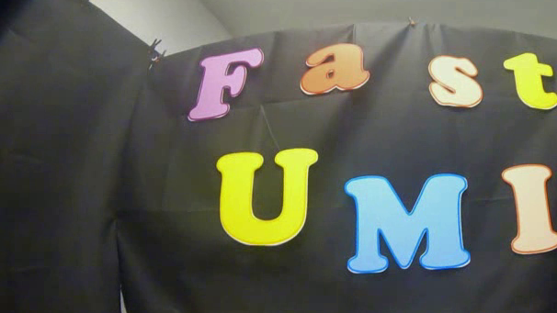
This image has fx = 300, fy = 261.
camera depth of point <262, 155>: 39 inches.
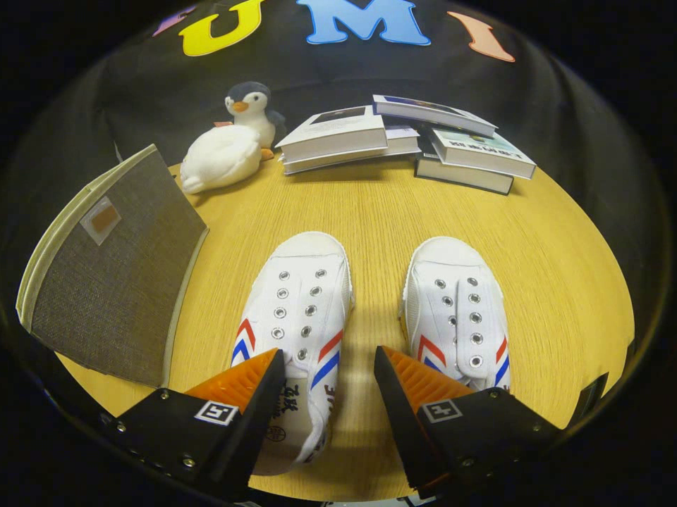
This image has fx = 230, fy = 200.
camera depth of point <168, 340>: 8 inches.
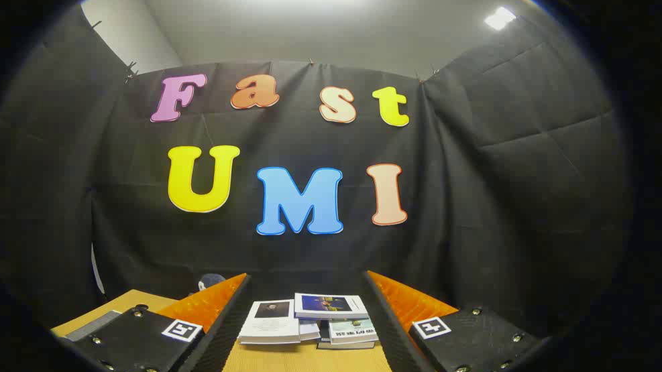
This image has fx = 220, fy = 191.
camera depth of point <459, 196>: 34 inches.
